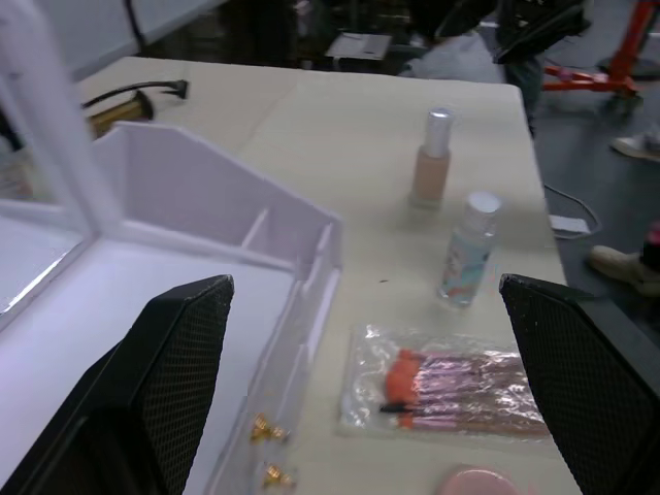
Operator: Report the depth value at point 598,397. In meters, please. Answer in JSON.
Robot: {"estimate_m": 0.065}
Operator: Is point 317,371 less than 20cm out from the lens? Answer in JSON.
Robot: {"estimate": false}
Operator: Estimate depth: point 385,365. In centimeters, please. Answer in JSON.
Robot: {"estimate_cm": 30.7}
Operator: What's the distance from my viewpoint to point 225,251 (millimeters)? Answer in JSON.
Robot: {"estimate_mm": 227}
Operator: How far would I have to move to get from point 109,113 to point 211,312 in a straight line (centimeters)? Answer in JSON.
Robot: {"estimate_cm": 59.8}
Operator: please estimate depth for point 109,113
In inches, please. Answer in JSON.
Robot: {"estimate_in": 22.5}
